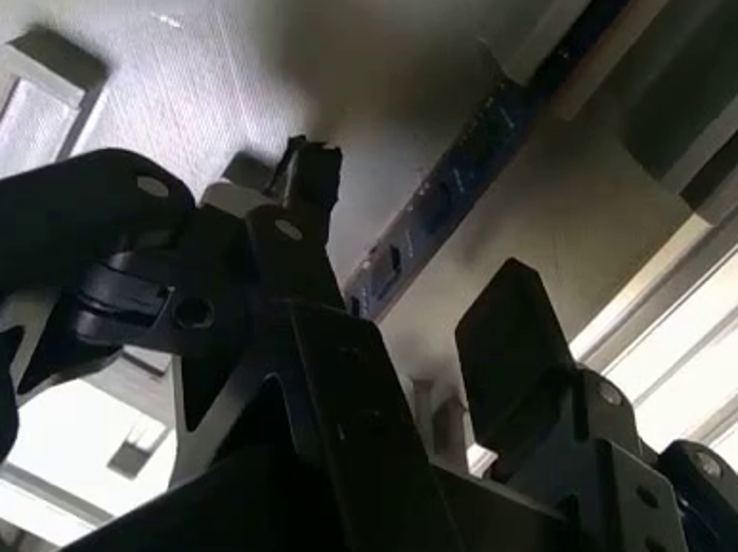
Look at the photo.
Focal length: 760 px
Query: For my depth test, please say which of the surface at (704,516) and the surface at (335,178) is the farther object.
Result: surface at (335,178)
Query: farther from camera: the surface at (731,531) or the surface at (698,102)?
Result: surface at (698,102)
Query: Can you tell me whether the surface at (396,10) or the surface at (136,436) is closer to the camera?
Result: surface at (396,10)
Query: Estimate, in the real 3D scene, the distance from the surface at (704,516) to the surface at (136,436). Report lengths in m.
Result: 0.15
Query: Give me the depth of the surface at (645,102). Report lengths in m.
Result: 0.15
